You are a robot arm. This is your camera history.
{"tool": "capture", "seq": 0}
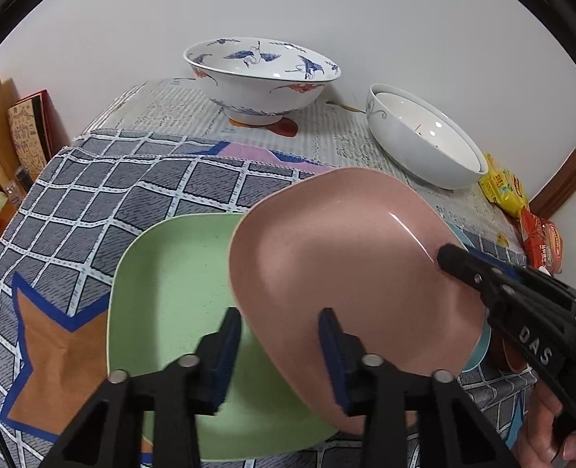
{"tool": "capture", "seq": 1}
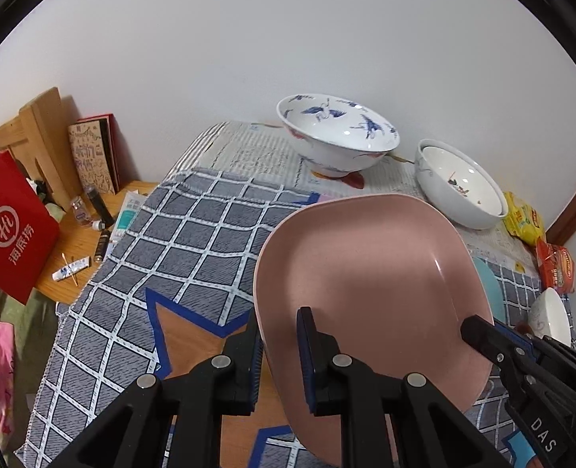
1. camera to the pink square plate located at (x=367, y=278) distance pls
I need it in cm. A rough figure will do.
15 centimeters.
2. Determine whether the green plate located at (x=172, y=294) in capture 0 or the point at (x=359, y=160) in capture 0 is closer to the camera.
The green plate located at (x=172, y=294) in capture 0.
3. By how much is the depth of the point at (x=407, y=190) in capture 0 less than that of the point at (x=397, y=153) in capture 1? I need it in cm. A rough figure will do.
28 centimeters.
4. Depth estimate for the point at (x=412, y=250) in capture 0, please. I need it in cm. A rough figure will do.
15 centimeters.
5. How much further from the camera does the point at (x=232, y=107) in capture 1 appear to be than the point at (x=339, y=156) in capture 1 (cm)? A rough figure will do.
14 centimeters.
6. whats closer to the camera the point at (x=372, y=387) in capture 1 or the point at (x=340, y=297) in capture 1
The point at (x=372, y=387) in capture 1.
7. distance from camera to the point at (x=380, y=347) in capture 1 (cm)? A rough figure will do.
12 centimeters.
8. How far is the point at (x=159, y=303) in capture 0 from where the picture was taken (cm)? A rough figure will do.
13 centimeters.
